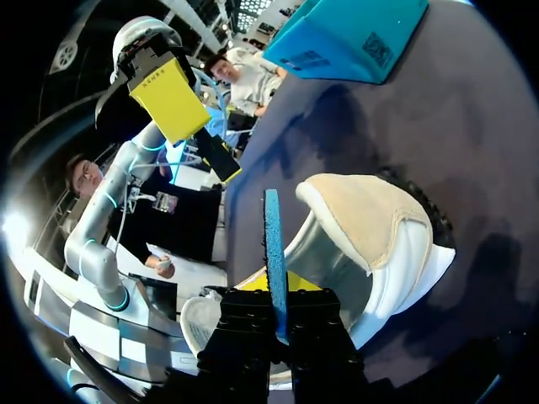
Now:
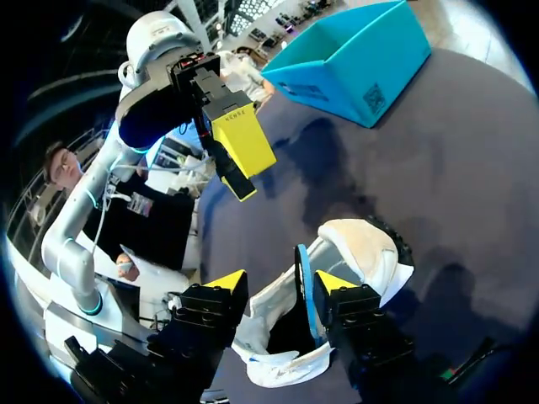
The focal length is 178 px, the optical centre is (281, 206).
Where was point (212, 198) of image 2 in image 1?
[236, 188]
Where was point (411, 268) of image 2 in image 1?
[452, 252]
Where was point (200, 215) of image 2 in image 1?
[227, 207]
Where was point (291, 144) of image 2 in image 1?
[305, 118]
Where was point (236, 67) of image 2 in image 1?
[248, 60]
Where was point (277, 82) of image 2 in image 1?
[278, 59]
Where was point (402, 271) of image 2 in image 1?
[439, 256]
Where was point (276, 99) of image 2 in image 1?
[287, 81]
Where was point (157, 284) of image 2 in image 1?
[194, 279]
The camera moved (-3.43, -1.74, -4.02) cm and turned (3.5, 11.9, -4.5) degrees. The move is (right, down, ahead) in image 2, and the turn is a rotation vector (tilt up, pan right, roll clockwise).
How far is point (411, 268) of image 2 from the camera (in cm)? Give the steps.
Match in image 1: (452, 252)
Lens distortion: too large to triangulate
Depth by eye ≈ 14.0 cm
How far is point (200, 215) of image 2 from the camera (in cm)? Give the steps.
Match in image 1: (227, 207)
Lens distortion: too large to triangulate
Depth by eye ≈ 77.7 cm
